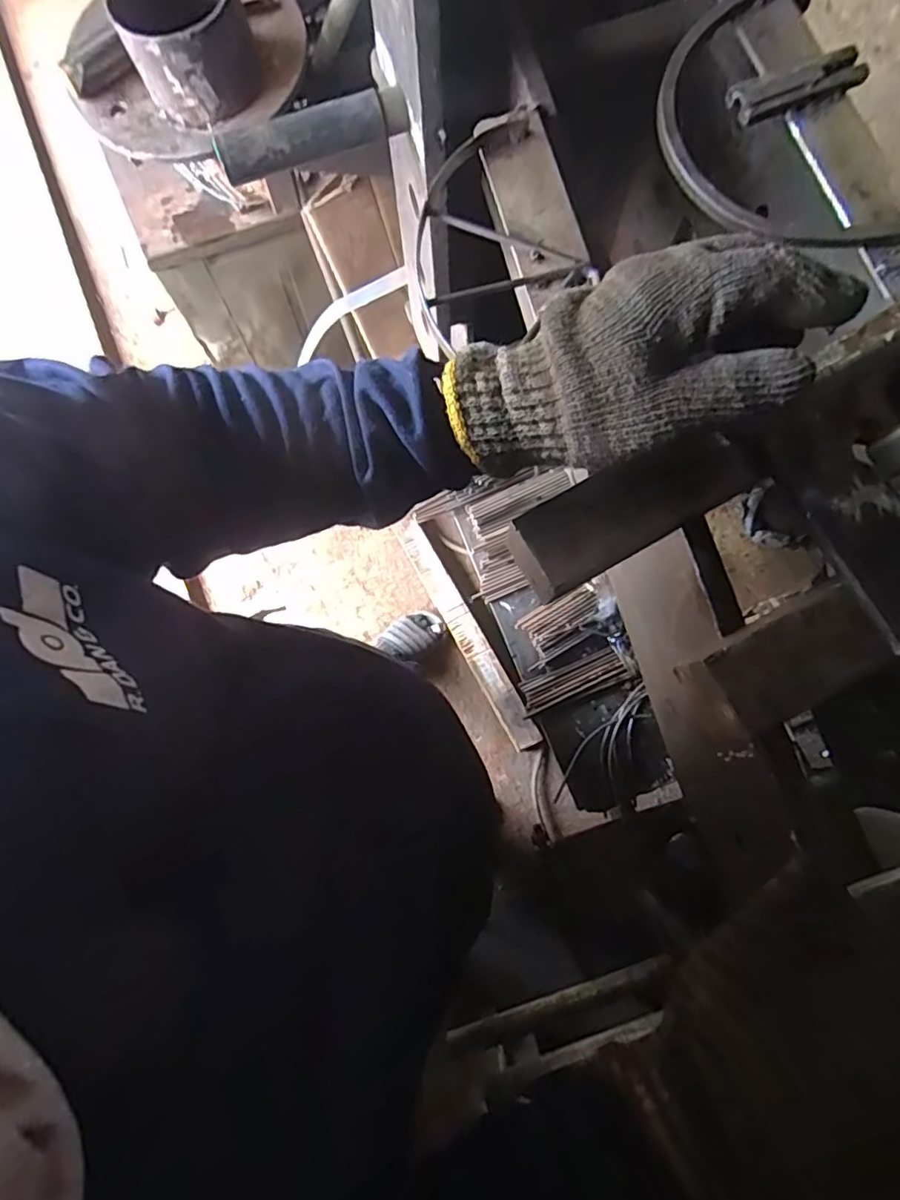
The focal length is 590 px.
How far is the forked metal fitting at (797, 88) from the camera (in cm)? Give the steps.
Opposite edges: (729, 111), (866, 63)
Actual span ~ 10.4 cm
Span in pixels = sqrt((866 - 729)**2 + (111 - 63)**2) = 145 px
Distance from the camera = focal length * actual span / span in pixels = 590 * 10.4 / 145 = 42.3 cm
